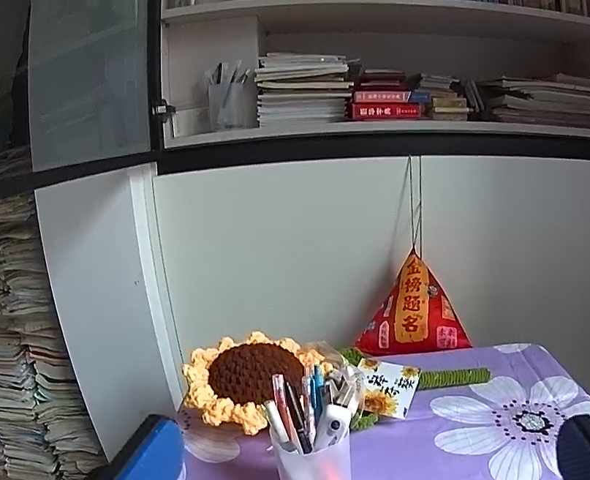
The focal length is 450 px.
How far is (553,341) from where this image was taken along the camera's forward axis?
2.976ft

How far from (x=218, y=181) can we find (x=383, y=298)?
1.326 feet

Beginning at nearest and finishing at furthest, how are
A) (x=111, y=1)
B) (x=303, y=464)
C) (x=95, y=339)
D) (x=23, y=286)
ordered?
(x=303, y=464), (x=111, y=1), (x=95, y=339), (x=23, y=286)

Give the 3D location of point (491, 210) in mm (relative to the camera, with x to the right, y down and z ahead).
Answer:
(394, -67, 847)

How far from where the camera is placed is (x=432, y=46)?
1.079 metres

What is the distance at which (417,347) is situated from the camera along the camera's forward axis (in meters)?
0.741

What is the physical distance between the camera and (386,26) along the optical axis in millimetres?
1009

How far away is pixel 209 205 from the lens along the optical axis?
87.0 centimetres

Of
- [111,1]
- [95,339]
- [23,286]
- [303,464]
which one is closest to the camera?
[303,464]

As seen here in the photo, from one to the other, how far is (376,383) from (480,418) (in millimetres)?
150

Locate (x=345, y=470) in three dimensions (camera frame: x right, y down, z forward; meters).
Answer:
(0.043, 0.219, 0.387)

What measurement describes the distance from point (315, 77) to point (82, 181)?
499 millimetres

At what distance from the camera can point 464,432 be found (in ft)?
1.613

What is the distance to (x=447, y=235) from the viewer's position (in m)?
0.863

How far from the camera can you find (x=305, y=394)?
0.423 meters

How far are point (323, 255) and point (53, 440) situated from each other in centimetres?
91.8

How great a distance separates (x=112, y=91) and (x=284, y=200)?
1.345 feet

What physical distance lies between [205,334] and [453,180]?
602mm

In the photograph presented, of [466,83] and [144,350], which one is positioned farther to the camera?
[466,83]

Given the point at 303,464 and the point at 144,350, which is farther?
the point at 144,350

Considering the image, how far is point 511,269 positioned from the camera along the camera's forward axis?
87.2 cm

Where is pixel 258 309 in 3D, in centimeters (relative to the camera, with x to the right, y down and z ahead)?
(-7.6, 14.0, 91.4)

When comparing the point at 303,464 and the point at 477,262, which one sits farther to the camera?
the point at 477,262
